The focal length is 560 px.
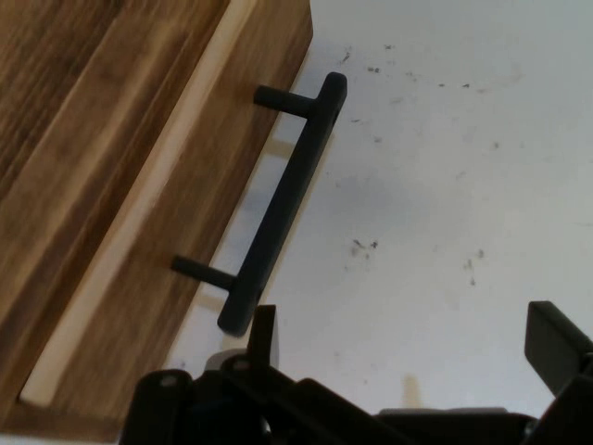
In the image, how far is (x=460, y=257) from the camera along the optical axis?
1.238ft

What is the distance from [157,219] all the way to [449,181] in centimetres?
21.1

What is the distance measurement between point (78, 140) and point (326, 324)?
0.190 metres

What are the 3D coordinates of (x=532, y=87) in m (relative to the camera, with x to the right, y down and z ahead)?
(0.176, -0.101, 0.423)

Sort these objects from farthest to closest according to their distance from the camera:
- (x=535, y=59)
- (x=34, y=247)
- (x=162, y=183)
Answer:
1. (x=535, y=59)
2. (x=162, y=183)
3. (x=34, y=247)

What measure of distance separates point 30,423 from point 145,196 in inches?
4.79

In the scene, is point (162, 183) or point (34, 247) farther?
point (162, 183)

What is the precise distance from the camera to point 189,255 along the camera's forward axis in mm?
352

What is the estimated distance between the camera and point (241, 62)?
34.1 cm

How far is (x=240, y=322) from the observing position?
310mm

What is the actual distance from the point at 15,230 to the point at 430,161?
0.275 m

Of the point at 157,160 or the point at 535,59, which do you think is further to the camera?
the point at 535,59

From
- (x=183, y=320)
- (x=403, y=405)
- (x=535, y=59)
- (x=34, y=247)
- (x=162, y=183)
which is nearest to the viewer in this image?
(x=34, y=247)

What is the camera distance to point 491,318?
1.175 ft

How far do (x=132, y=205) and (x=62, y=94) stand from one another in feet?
0.243

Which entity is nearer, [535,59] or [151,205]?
[151,205]

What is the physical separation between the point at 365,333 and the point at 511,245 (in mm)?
114

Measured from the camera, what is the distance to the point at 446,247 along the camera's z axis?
382 mm

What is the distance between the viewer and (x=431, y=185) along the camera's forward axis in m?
0.402

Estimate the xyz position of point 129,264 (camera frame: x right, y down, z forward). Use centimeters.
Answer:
(-8.5, 2.2, 28.6)

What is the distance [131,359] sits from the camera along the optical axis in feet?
1.053

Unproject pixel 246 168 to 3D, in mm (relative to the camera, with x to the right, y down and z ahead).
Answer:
(-37, -38, 400)

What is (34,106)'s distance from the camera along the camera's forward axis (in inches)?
11.85
